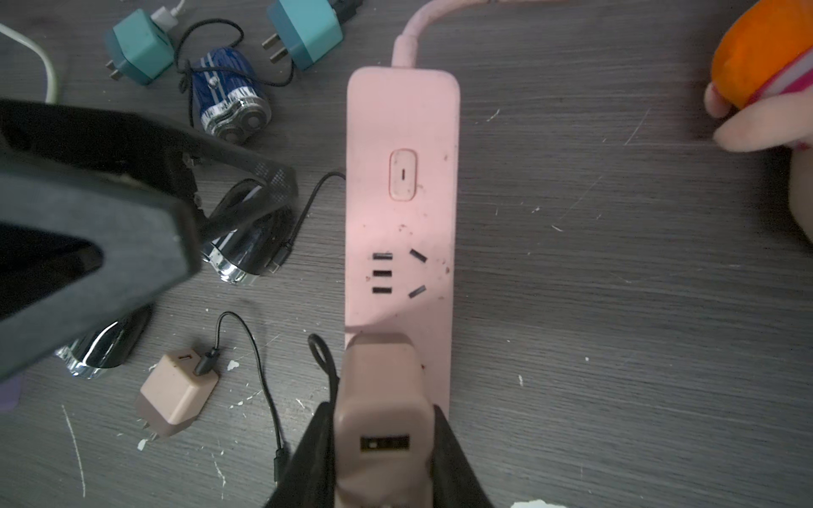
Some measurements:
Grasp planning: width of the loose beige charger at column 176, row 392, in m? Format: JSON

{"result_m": 0.046}

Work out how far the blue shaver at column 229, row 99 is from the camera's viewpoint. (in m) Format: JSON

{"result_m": 0.218}

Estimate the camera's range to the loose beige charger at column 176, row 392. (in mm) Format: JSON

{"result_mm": 210}

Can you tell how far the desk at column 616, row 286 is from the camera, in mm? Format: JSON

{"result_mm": 181}

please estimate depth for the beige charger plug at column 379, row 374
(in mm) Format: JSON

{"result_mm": 80}

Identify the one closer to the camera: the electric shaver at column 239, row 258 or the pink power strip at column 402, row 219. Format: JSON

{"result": "pink power strip"}

